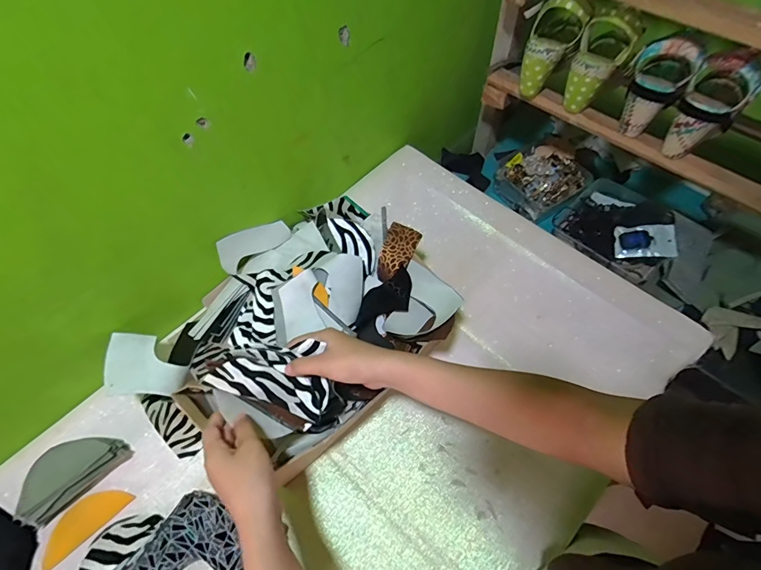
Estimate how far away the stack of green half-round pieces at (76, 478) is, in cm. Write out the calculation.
Edges: (17, 518), (117, 438)
Real size parallel to the image plane ≈ 16.6 cm
Size in the image = √((117 - 17)² + (518 - 438)²) = 128 px
Focal length ≈ 400 px
Depth = focal length · real size / size in the image = 400 · 16.6 / 128 = 51.9 cm
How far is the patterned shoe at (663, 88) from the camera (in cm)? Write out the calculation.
Edges: (688, 33), (620, 133)
Real size parallel to the image plane ≈ 18.4 cm
Size in the image = √((688 - 620)² + (133 - 33)²) = 121 px
Depth = focal length · real size / size in the image = 400 · 18.4 / 121 = 60.8 cm
